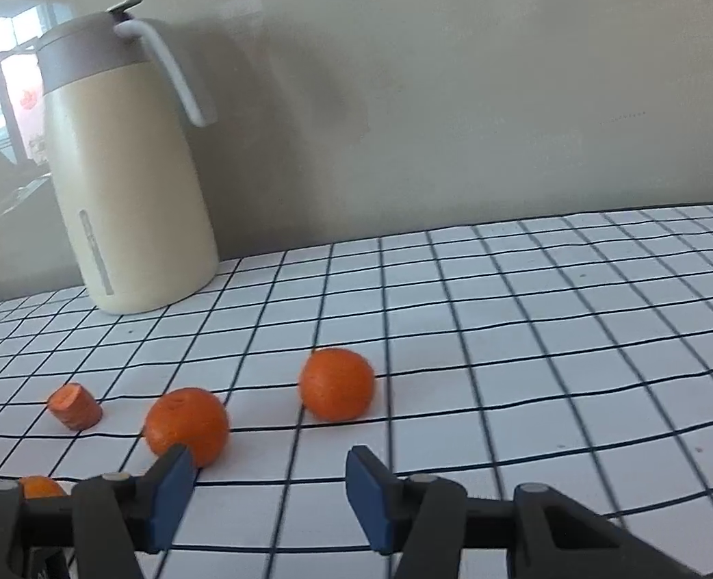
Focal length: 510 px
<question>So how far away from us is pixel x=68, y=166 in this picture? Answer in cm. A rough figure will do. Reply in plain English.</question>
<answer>From the viewpoint of this photo, pixel x=68, y=166 is 38 cm away.</answer>
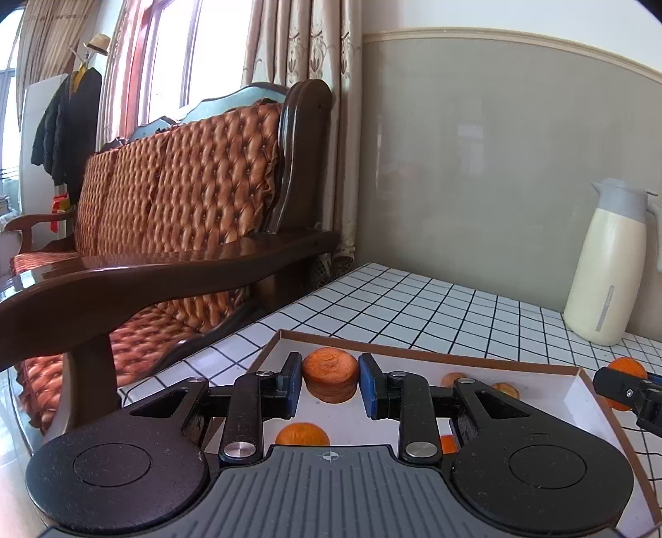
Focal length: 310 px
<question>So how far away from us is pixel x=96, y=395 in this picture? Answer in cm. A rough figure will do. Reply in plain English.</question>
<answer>From the viewpoint of this photo, pixel x=96, y=395 is 29 cm away.</answer>
